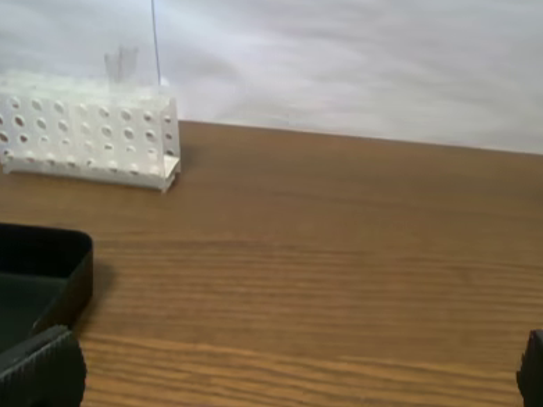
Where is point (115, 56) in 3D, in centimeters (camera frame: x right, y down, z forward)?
(-20.0, -19.0, 60.6)

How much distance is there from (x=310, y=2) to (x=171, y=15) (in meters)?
0.17

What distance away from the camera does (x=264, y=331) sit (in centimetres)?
32.4

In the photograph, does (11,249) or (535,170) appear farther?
(535,170)

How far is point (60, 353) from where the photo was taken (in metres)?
0.09

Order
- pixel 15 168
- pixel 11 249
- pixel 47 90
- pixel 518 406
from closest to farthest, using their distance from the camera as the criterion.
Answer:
1. pixel 518 406
2. pixel 11 249
3. pixel 47 90
4. pixel 15 168

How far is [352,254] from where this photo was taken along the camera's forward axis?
0.41 metres

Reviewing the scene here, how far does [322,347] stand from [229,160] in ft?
0.96

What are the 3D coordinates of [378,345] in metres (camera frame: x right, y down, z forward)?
(0.076, 0.101, 0.316)

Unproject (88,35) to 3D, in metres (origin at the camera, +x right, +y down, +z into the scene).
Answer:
(-0.231, -0.212, 0.595)

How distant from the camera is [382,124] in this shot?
62.1 centimetres

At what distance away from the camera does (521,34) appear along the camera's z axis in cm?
54.3

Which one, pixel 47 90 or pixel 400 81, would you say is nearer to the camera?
pixel 47 90

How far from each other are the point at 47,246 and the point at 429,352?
287 mm

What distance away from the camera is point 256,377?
0.29 m

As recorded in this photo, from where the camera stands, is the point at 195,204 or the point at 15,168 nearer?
the point at 195,204

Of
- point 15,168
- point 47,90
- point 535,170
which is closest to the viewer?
point 47,90

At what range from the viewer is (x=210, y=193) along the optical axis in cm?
48.1

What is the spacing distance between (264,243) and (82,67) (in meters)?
0.38

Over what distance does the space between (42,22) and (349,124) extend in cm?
41.2

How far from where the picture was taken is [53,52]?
612 mm

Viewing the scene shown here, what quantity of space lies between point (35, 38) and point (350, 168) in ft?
1.43

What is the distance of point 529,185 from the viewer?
1.762 ft
